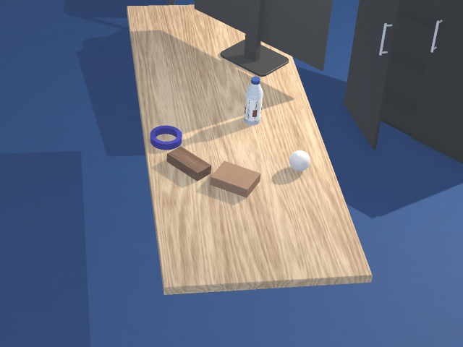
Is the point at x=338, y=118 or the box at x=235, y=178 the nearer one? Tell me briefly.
The box at x=235, y=178, I think.
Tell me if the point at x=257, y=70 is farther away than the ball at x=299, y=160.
Yep
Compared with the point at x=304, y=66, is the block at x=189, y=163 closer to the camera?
Yep
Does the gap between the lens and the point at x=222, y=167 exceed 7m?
Nope
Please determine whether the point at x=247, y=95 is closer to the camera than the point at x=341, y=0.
Yep
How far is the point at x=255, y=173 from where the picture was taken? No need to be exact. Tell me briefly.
About 3.2m from the camera.
